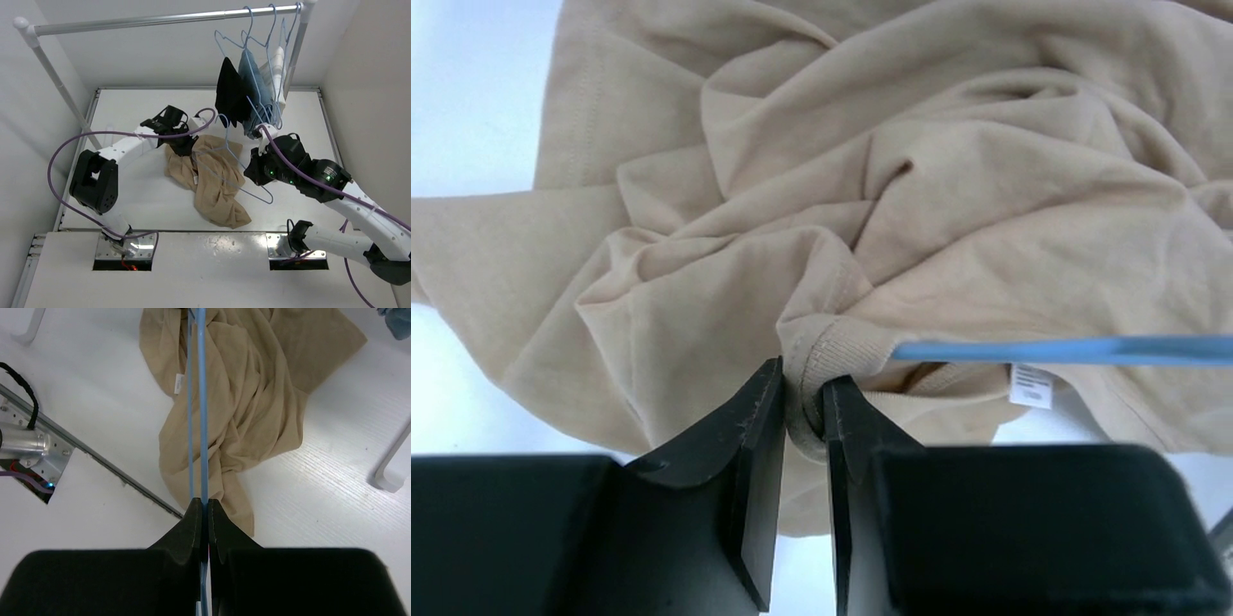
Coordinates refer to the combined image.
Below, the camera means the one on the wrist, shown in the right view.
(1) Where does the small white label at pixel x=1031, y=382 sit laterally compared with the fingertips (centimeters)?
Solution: right: 8.8
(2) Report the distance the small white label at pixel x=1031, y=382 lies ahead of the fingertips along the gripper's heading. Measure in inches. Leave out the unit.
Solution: 0.9
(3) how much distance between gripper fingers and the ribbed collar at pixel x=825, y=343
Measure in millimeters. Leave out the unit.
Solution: 18
